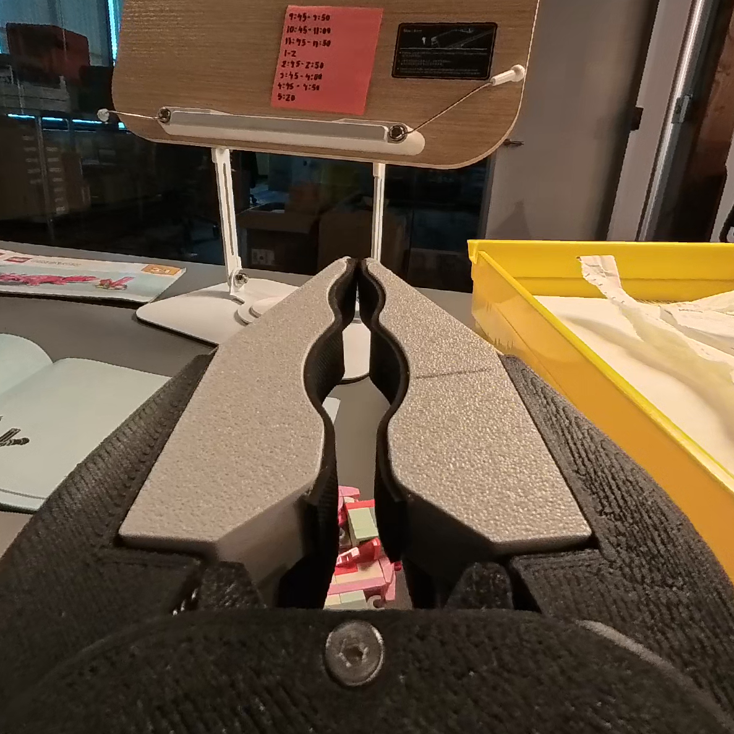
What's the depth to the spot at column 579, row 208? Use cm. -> 374.9 cm.
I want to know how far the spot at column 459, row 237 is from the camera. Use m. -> 4.022 m.
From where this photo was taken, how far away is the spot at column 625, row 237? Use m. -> 3.717 m.
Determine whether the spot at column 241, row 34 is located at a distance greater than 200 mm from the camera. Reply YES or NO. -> YES.
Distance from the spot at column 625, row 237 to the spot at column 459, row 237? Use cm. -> 124.6 cm.
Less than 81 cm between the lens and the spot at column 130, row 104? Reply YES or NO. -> YES.
